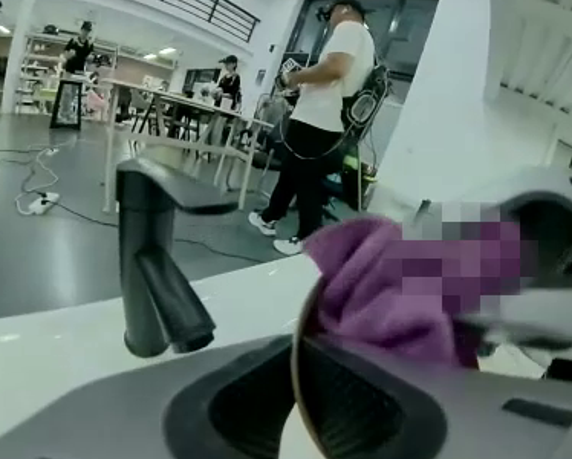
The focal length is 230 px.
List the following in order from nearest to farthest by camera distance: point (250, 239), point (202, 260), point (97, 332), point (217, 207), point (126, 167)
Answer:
point (217, 207) → point (126, 167) → point (97, 332) → point (202, 260) → point (250, 239)

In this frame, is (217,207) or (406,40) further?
(406,40)

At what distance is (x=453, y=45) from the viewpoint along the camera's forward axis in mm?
2265

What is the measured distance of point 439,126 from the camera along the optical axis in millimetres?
2690

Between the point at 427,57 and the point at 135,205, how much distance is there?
4120 mm

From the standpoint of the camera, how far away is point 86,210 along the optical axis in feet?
3.561

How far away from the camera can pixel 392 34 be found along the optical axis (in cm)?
306.8

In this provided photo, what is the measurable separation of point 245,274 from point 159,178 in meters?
0.244

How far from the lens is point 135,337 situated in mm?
176

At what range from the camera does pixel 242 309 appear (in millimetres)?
281

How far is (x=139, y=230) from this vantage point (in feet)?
0.449

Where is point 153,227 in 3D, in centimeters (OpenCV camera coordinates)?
(-8.7, -0.1, 14.1)

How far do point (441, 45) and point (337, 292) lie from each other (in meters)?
4.174

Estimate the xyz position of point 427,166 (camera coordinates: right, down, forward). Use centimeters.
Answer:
(201.3, -90.0, 289.1)

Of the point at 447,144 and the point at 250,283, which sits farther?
the point at 447,144

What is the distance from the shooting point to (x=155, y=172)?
116 millimetres

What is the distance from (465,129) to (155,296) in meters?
3.729

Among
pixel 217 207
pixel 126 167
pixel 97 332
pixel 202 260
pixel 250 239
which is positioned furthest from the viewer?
pixel 250 239

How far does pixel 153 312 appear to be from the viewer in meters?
0.171

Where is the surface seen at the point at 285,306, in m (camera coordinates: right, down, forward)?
(-0.001, 0.108, 0.314)

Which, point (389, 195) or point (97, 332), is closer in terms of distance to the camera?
point (97, 332)

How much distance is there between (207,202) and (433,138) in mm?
3648

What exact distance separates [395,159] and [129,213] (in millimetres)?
3651
